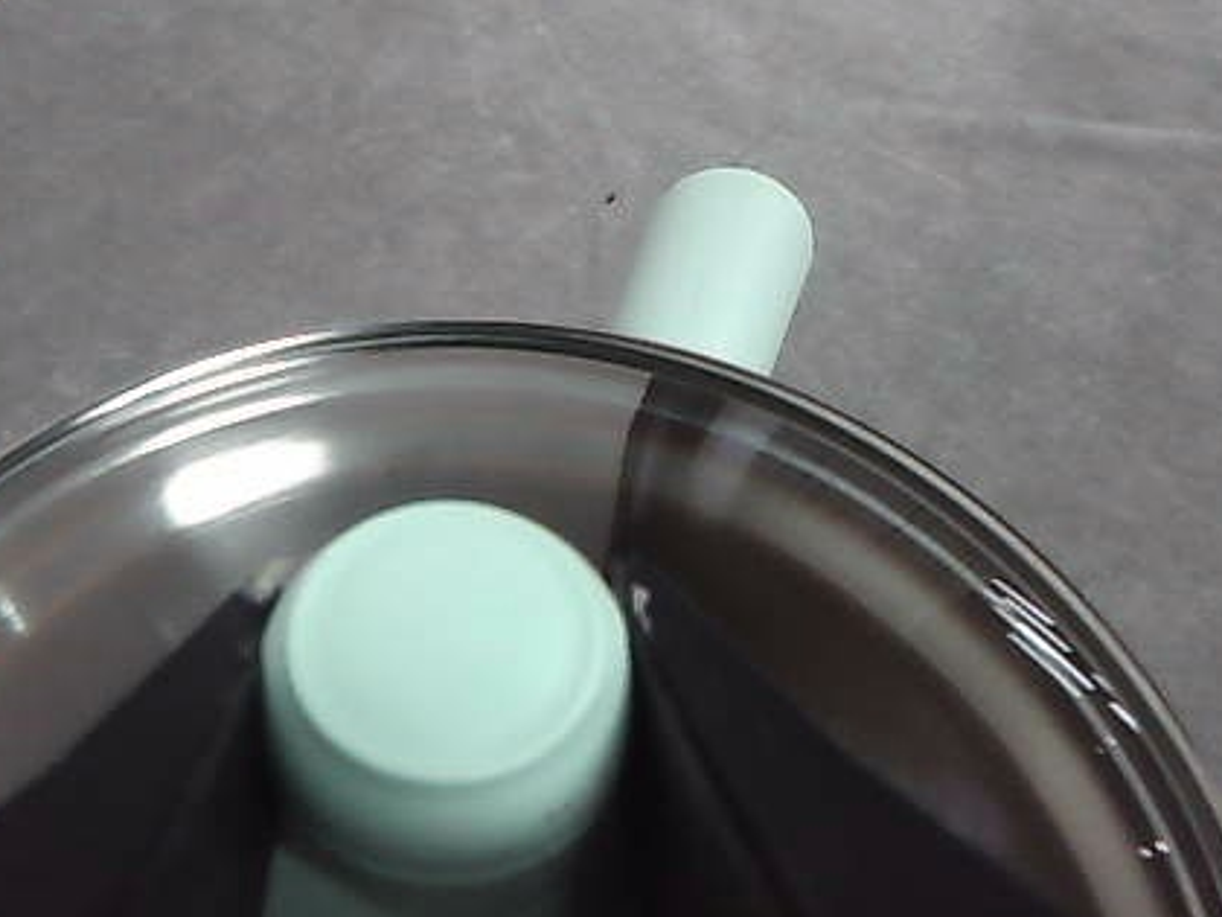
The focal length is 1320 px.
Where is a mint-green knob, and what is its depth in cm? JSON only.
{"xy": [446, 676], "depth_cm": 10.5}
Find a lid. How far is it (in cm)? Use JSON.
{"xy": [894, 609], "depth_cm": 17.0}
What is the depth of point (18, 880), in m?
0.07
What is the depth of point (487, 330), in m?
0.20
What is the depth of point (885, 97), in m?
0.51
